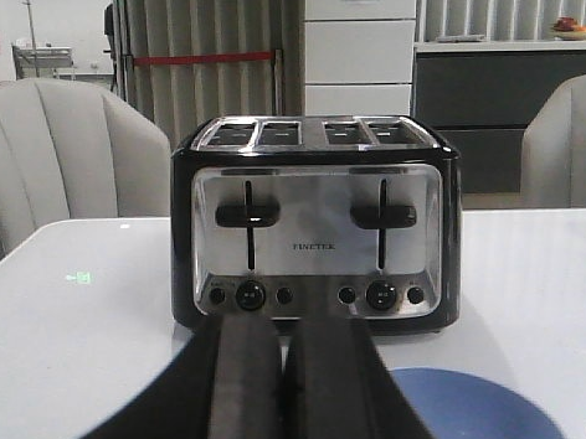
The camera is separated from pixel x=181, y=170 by 51.5 cm.
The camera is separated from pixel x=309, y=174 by 50.9 cm.
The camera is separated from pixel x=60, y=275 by 71.4 cm.
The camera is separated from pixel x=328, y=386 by 9.2 cm.
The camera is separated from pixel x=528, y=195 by 166.1 cm.
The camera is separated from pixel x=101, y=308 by 62.8 cm.
